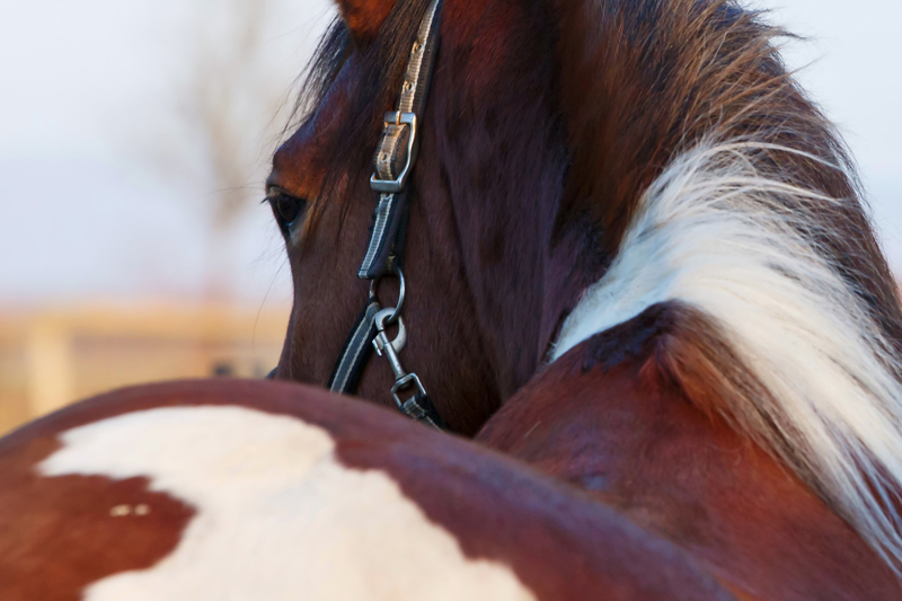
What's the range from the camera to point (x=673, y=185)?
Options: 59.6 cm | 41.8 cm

59.6 cm

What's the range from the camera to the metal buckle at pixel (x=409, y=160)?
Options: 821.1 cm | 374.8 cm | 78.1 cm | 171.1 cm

78.1 cm

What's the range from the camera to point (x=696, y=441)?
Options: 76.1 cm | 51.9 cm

51.9 cm

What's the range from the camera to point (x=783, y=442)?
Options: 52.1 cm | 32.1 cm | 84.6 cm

52.1 cm

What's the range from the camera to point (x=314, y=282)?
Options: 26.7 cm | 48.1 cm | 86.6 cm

86.6 cm

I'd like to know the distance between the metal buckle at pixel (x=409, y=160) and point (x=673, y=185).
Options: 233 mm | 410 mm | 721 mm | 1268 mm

233 mm

